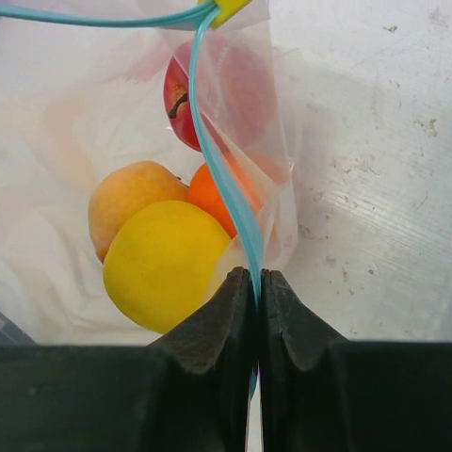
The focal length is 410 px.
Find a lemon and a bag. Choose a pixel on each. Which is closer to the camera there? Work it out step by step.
Lemon: at (170, 242), depth ≈ 22.9 cm
Bag: at (54, 118), depth ≈ 45.0 cm
Depths: 22.9 < 45.0
Closer to the camera: lemon
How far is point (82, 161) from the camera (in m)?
0.428
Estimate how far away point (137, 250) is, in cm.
22.8
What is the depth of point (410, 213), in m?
0.326
